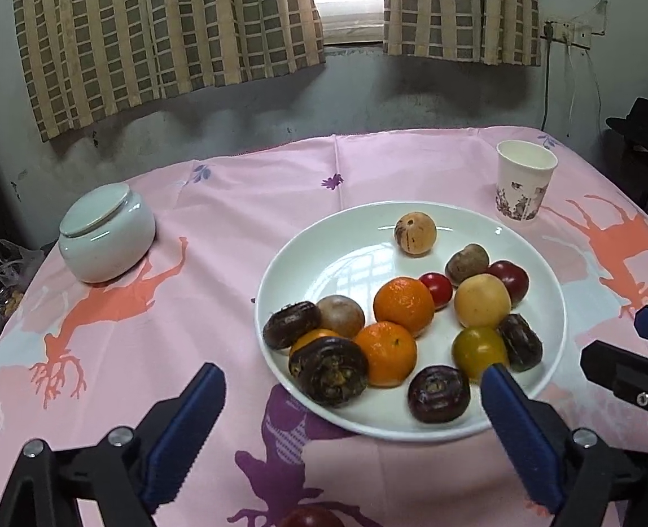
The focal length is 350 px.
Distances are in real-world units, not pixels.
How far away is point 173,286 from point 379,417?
0.834 ft

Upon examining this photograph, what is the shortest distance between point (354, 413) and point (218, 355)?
129 millimetres

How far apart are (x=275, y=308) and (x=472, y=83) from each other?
0.982 metres

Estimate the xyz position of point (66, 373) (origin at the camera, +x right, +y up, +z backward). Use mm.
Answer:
(-266, -109, -270)

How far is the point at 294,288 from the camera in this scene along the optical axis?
12.18 inches

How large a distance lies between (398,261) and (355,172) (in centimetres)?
18.5

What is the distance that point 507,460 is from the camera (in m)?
0.180

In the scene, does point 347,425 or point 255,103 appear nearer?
point 347,425

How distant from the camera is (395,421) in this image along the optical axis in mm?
207

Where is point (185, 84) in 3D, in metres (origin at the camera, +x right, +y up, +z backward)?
(-0.361, 0.456, -0.756)

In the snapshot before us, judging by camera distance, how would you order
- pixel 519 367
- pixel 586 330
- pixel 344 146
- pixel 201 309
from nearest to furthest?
pixel 519 367 → pixel 586 330 → pixel 201 309 → pixel 344 146

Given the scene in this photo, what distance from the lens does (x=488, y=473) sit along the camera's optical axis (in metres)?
0.176

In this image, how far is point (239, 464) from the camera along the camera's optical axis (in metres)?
0.205

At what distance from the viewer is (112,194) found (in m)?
0.369

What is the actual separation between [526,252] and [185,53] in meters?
0.867

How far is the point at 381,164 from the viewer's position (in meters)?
0.480

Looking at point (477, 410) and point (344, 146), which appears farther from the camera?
point (344, 146)

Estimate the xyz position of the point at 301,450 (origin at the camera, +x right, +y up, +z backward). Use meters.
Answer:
(-0.017, -0.125, -0.209)

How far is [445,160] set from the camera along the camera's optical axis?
0.472m

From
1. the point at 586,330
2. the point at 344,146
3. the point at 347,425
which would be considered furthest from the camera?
the point at 344,146

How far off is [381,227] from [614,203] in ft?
1.100

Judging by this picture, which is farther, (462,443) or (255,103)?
(255,103)

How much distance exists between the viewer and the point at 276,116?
0.953 m
